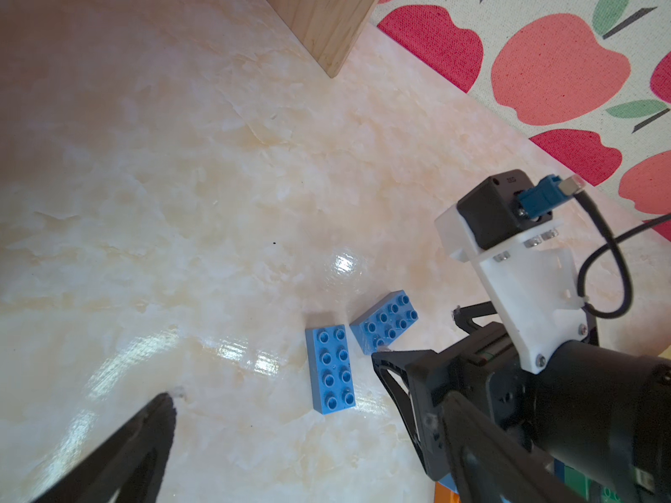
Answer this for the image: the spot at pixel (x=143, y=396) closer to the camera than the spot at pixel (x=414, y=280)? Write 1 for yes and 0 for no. 1
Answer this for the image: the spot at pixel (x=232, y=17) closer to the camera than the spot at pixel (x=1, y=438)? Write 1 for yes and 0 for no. 0
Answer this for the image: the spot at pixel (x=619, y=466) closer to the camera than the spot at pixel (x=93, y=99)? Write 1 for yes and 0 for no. 1
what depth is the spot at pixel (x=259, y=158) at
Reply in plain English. About 11.0 in.
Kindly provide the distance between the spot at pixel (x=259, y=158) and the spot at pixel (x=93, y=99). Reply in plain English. It comes to 5.8 in.
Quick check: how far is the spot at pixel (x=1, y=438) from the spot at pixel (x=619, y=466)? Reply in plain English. My estimate is 12.5 in.
